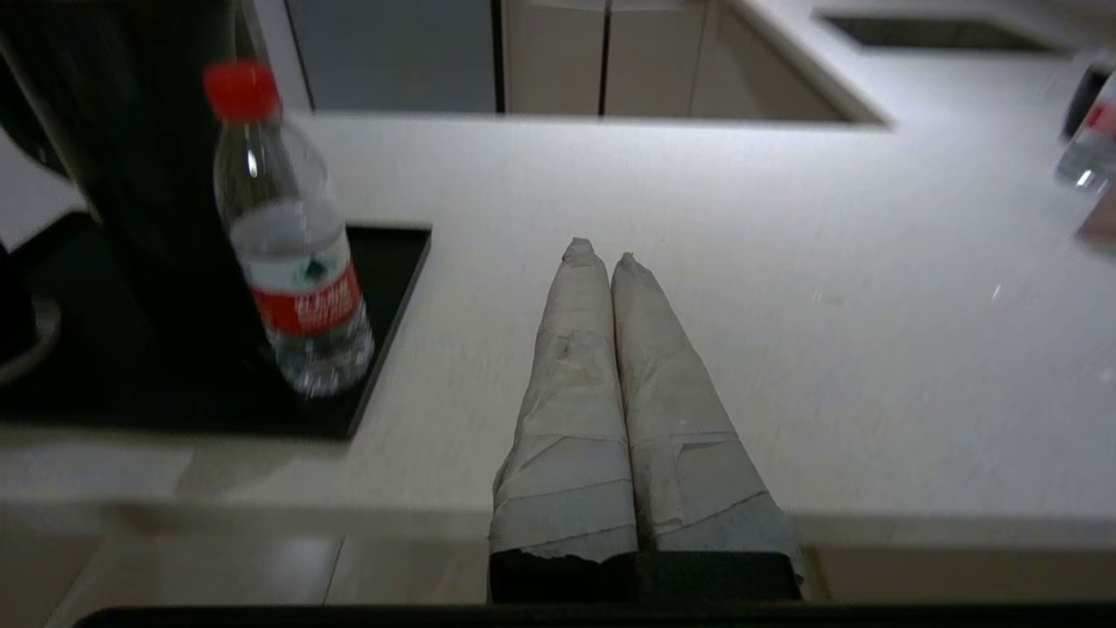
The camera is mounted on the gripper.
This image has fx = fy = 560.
[request] What's the end-to-end length of the bottle @ [284, 225]?
[reply] 20.9 centimetres
[request] Before the grasp: does the bottle @ [284, 225] fit within a 4 centimetres grip aperture?
[reply] No
[request] What distance separates the bottle @ [284, 225] from the camera?
[reply] 30.6 centimetres
[request] Next, the distance between the bottle @ [284, 225] and the black tray @ [114, 380].
[reply] 20.5 centimetres
